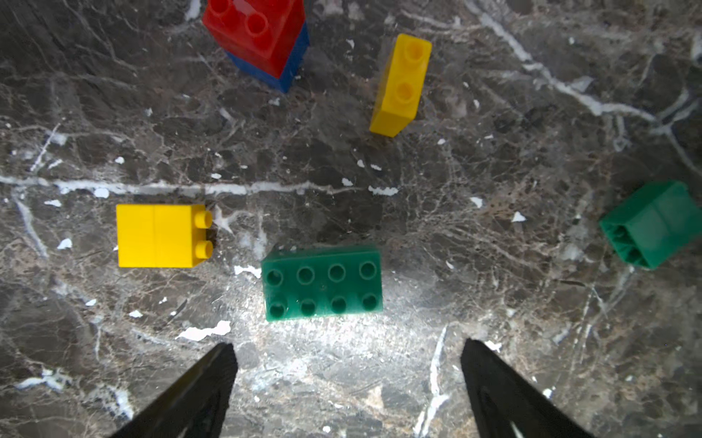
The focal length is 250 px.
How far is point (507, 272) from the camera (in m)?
0.16
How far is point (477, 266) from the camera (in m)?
0.15
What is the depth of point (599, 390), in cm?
16.4
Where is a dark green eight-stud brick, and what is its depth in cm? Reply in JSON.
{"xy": [323, 281], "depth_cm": 12.7}
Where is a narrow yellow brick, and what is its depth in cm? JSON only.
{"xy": [401, 85], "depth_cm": 10.6}
